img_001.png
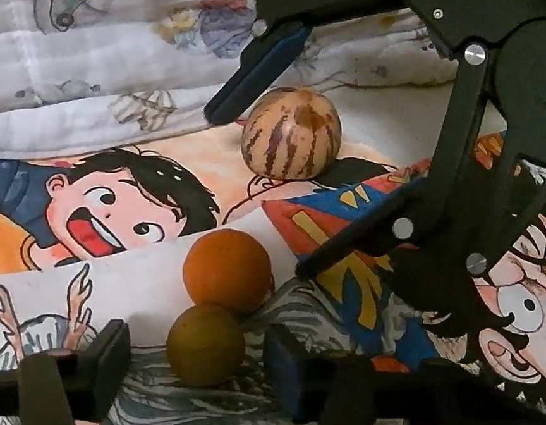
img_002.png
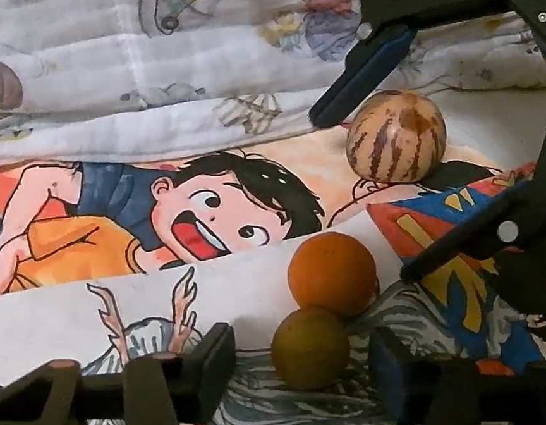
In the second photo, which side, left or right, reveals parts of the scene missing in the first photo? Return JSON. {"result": "left"}
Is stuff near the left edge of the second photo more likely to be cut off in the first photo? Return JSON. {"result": "yes"}
